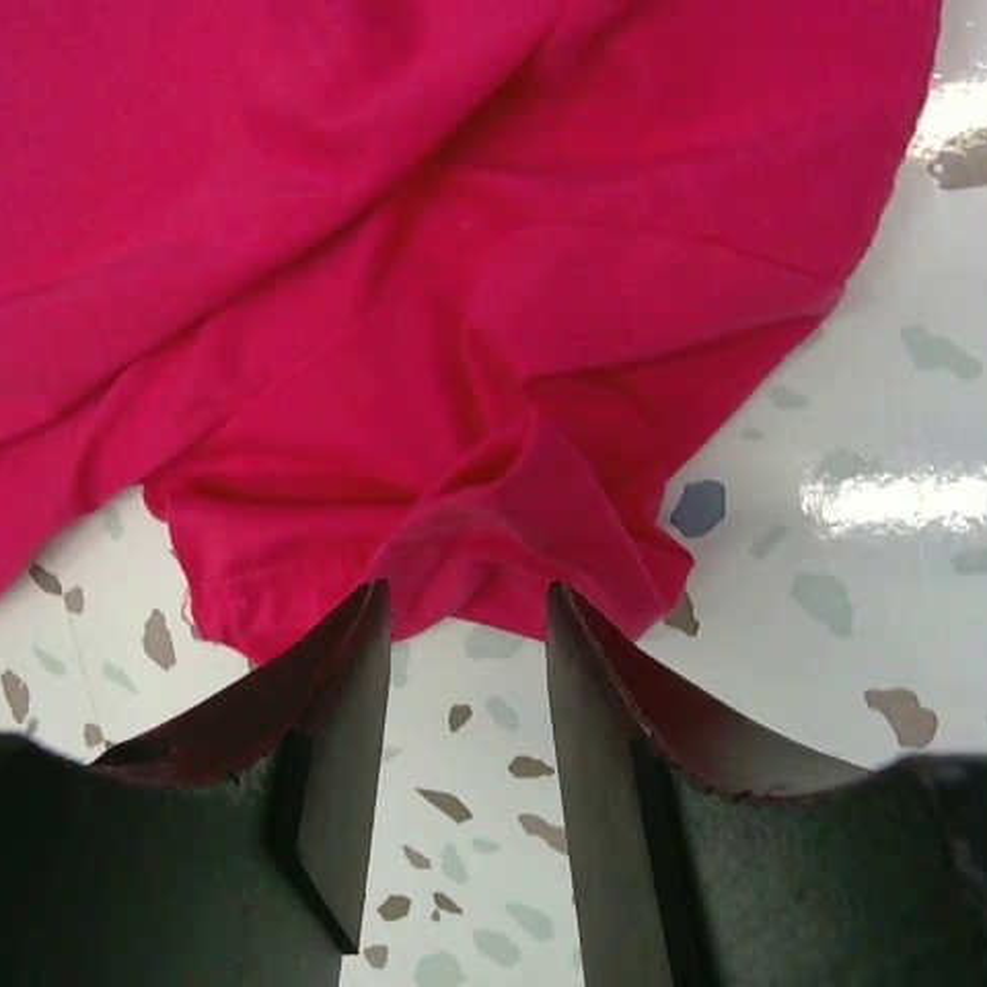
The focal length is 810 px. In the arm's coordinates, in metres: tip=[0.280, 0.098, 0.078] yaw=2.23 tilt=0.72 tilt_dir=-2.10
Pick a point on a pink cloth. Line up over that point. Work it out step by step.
Pink cloth: at (399, 286)
Spot straight below the gripper: (509, 558)
Error right in the picture: about -0.035 m
Error up in the picture: about 0.059 m
Picture right, in the arm's axes = (cos(yaw), sin(yaw)) = (cos(2.23), sin(2.23)) = (-0.612, 0.790)
Picture up, in the arm's axes = (-sin(yaw), cos(yaw)) = (-0.790, -0.612)
Move = error right * picture right + error up * picture up = -0.035 * (-0.612, 0.790) + 0.059 * (-0.790, -0.612) = (-0.025, -0.064) m
New position = tip + move = (0.280, 0.098) + (-0.025, -0.064) = (0.255, 0.034) m
Distance to move = sqrt((-0.025)^2 + (-0.064)^2) = 0.069 m
Lined up before the move (within 0.02 m)? 0.069 >= 0.02, so no
